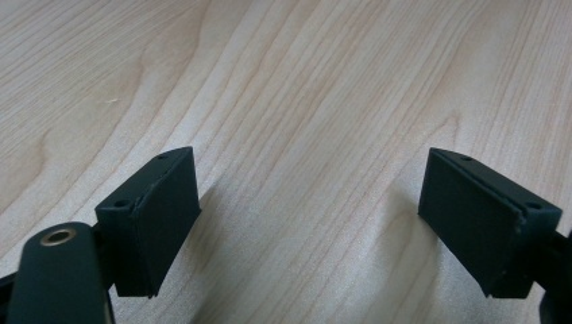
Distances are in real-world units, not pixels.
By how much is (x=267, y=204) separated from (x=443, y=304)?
0.206 ft

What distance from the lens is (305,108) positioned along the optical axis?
120 mm

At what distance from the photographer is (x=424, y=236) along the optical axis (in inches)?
3.83

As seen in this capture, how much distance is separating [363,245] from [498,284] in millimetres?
37

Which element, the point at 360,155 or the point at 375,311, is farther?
the point at 360,155

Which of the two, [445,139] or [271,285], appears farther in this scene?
[445,139]

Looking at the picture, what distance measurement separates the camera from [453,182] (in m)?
0.08

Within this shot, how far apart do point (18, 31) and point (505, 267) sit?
212 millimetres

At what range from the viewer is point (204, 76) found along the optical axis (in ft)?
0.42

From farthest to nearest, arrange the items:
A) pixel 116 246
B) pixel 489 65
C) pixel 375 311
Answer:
pixel 489 65 → pixel 375 311 → pixel 116 246

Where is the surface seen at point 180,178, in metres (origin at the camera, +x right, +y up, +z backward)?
(-0.029, -0.005, -0.080)

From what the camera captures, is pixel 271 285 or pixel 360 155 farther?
pixel 360 155

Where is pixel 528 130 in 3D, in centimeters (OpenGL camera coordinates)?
(9.8, 1.2, -11.6)

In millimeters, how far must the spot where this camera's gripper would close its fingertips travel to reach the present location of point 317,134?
18

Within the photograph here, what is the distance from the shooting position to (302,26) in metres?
0.14

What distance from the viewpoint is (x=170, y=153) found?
8.6cm

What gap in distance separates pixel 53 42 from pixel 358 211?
15.8 centimetres

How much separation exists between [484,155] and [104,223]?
0.413 ft

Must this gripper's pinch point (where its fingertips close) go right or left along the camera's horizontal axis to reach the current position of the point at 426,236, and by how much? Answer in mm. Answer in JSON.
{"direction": "right", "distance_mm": 37}

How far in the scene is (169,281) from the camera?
0.299 feet

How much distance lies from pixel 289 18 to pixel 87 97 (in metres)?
0.10

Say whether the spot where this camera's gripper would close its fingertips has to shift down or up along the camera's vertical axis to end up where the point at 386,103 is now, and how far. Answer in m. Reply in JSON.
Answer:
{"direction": "up", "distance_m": 0.031}

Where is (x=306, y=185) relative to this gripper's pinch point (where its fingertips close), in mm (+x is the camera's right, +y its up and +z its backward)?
(-3, -2, 7)

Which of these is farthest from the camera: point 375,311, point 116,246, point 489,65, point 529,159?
point 489,65

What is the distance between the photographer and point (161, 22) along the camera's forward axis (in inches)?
5.63

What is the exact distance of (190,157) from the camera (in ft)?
0.29

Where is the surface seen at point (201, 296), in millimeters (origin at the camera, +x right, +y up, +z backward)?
(-25, -41, -89)
